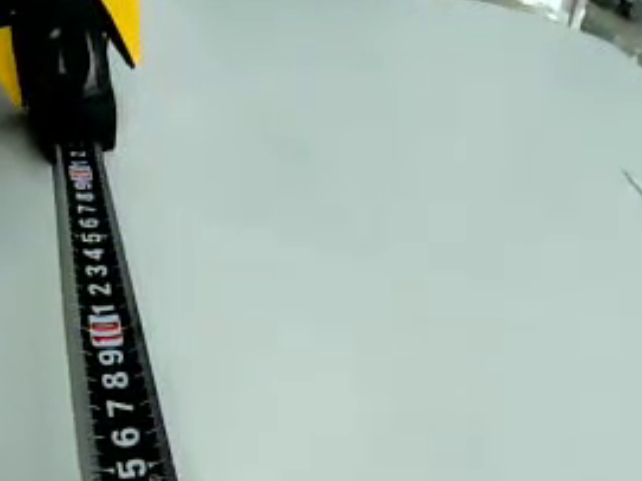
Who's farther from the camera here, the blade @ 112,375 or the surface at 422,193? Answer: the surface at 422,193
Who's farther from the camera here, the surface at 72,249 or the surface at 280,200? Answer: the surface at 280,200
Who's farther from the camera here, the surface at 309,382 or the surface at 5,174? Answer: the surface at 5,174
